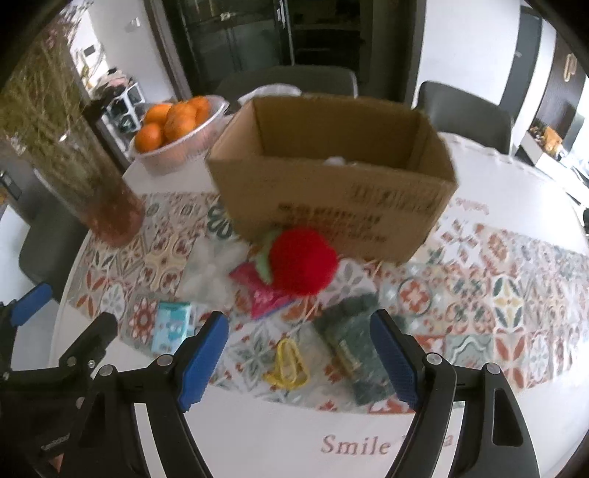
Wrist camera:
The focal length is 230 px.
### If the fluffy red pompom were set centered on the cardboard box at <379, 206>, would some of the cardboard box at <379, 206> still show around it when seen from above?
yes

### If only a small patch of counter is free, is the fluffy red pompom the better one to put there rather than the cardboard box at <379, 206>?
yes

